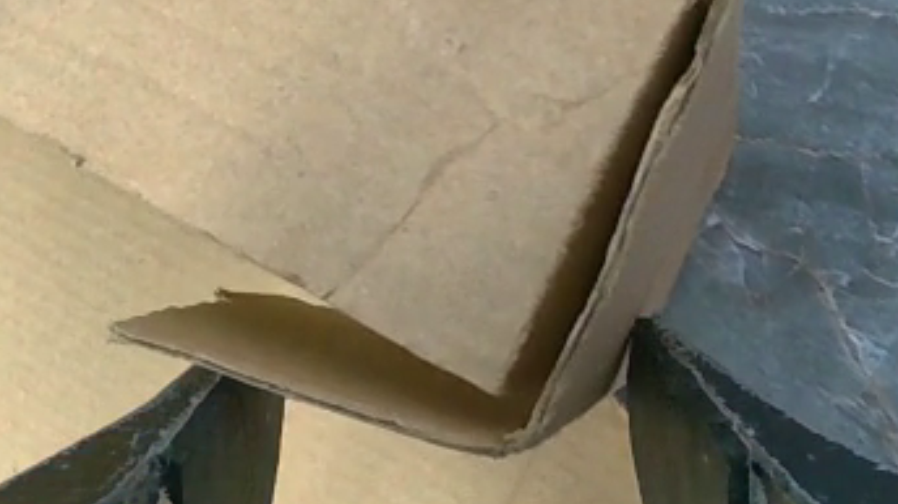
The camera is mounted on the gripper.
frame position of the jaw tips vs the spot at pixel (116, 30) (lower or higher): lower
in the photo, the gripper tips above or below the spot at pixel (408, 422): above
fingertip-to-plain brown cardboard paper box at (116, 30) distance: 2.5 inches
